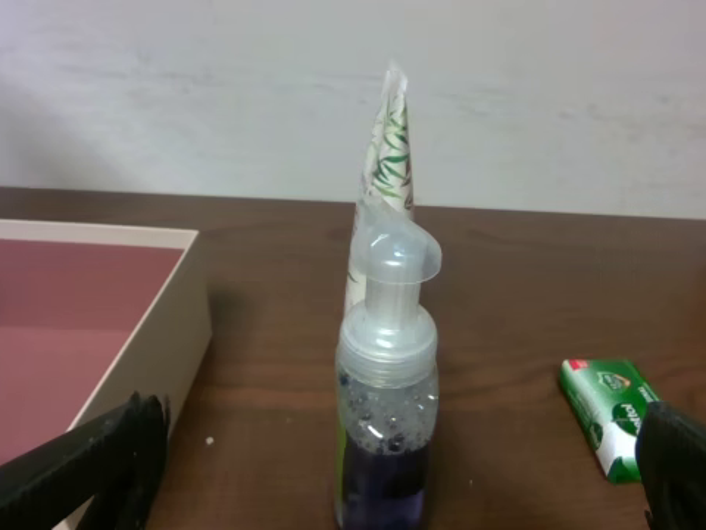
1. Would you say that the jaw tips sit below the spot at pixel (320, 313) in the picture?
yes
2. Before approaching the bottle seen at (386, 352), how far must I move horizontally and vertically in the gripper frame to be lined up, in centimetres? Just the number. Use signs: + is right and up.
-0.6, -3.7
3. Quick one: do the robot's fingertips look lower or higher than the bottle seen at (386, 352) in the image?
lower
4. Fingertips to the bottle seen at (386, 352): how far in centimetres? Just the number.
8.9
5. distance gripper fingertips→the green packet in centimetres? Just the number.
26.6
